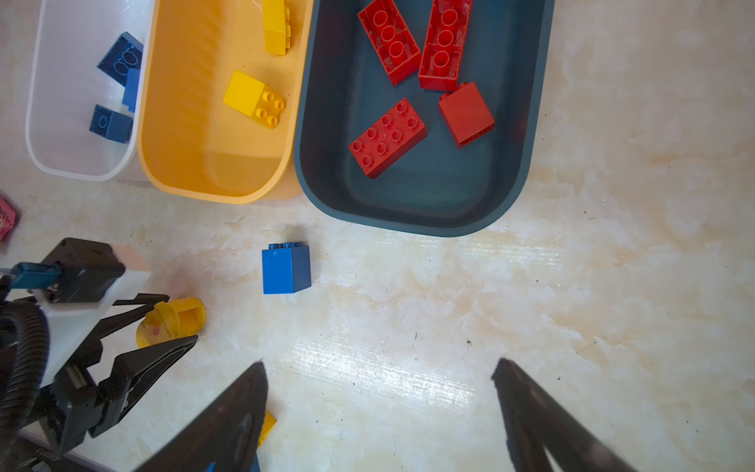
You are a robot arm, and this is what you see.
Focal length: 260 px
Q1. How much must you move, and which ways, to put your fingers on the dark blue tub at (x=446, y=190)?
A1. 60 mm to the right, 9 mm up and 158 mm forward

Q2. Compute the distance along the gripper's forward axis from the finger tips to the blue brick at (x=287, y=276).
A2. 132 mm

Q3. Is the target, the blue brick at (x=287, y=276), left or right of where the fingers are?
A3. left

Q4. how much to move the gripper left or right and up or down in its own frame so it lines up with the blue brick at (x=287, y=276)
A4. 83 mm to the left and 57 mm down

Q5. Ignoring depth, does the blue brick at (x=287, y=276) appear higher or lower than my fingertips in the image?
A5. higher

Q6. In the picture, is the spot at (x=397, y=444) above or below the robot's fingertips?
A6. below

